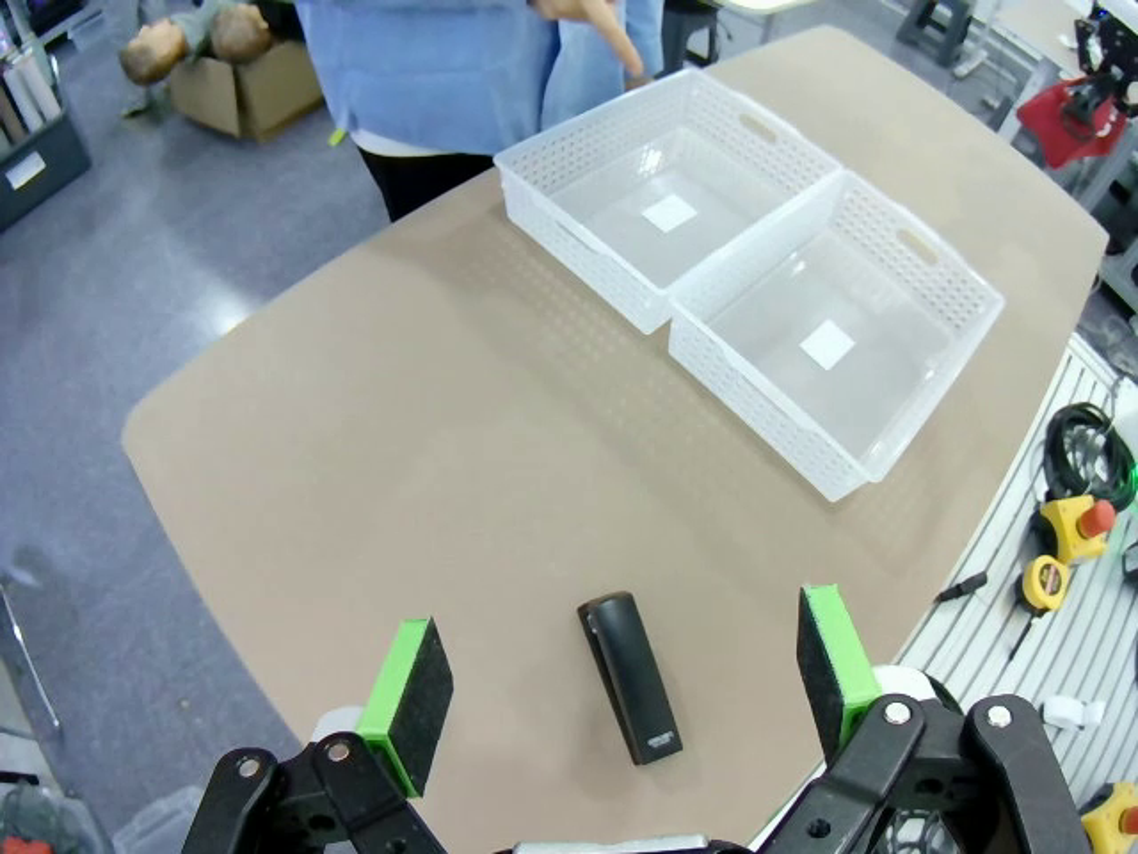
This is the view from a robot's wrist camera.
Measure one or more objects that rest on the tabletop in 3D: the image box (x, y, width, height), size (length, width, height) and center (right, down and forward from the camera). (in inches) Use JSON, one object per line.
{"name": "white plastic basket", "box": [669, 173, 334, 329], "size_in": [14.4, 8.8, 2.9], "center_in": [10.8, -4.6, 21.8]}

